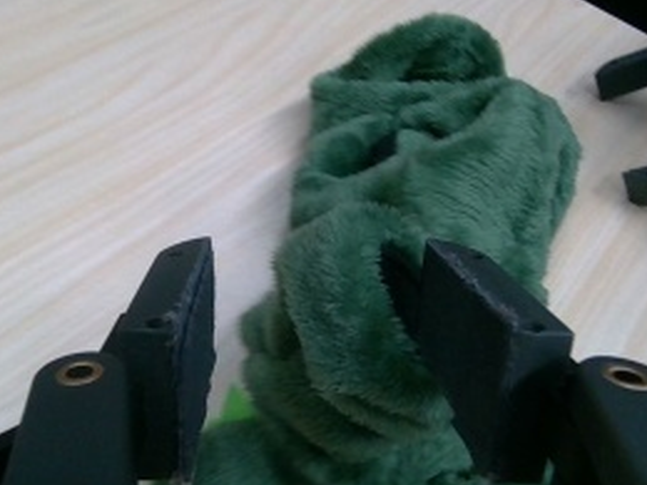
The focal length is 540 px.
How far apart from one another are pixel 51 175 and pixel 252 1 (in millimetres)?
179

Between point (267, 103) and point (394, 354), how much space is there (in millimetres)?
196

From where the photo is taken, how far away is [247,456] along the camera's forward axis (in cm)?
16.7

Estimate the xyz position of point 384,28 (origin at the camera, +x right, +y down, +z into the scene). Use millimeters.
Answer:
(38, -137, 351)

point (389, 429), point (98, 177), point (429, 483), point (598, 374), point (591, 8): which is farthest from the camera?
point (591, 8)

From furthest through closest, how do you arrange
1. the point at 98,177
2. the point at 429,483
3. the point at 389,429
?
the point at 98,177
the point at 429,483
the point at 389,429

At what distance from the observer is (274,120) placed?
0.283 metres

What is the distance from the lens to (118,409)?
60 millimetres

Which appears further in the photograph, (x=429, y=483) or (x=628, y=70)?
(x=628, y=70)

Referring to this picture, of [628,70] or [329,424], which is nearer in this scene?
[329,424]

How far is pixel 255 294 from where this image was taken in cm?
22.3

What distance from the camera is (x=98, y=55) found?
0.283 meters

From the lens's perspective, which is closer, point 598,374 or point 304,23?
point 598,374

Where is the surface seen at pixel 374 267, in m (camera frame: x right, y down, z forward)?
(0.012, 0.006, 0.135)

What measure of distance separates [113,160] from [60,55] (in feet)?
0.264

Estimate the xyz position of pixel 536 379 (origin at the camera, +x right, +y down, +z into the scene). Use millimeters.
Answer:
(29, 19, 77)

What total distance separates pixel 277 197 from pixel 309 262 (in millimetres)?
121

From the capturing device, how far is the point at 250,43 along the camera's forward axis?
31.5cm

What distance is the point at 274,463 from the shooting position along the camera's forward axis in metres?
0.169

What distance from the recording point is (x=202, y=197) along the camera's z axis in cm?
24.5

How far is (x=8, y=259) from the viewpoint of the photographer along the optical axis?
0.677ft

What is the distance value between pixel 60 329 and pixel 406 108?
0.554 ft

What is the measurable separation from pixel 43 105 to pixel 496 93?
209 mm
